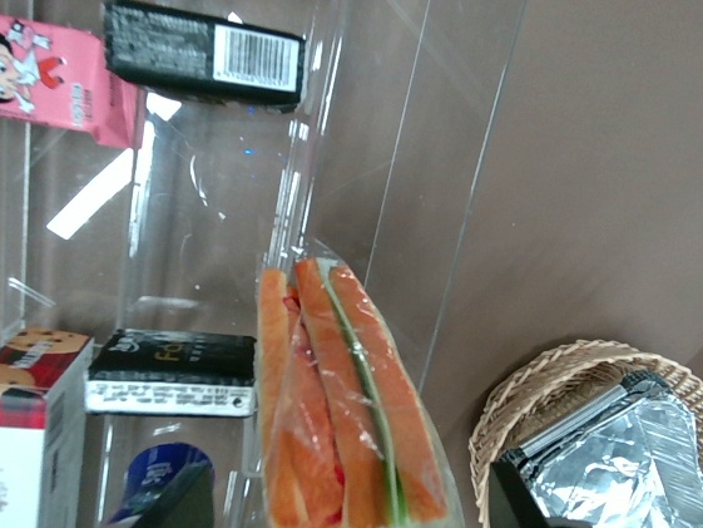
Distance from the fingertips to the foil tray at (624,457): 355 millimeters.
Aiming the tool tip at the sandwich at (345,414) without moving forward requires 3 millimeters to the left and 18 millimeters up.
